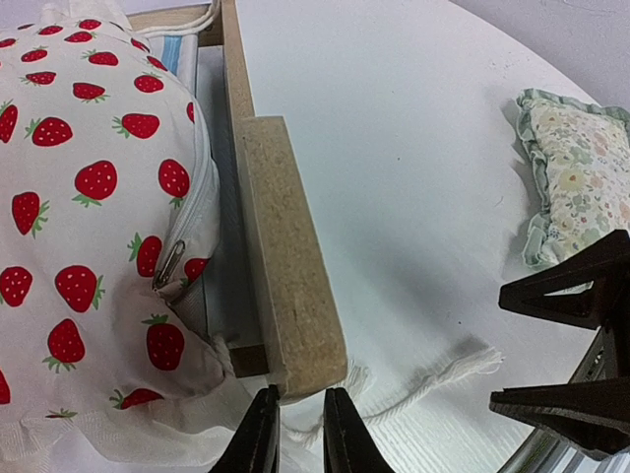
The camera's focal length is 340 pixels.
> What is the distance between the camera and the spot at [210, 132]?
28.3 centimetres
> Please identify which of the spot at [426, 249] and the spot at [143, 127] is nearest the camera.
The spot at [143, 127]
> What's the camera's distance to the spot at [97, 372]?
12.2 centimetres
